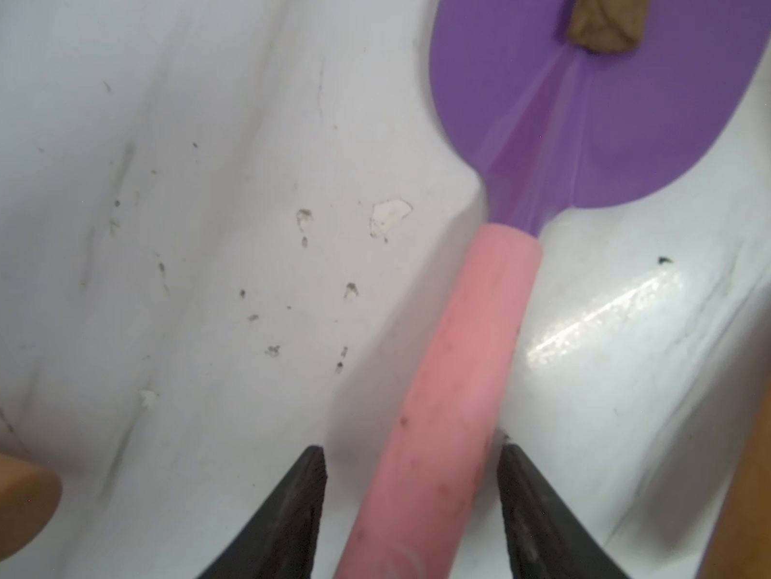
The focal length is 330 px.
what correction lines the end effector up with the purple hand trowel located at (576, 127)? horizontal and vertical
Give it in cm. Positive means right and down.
4, -8
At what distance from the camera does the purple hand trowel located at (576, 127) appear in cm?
8
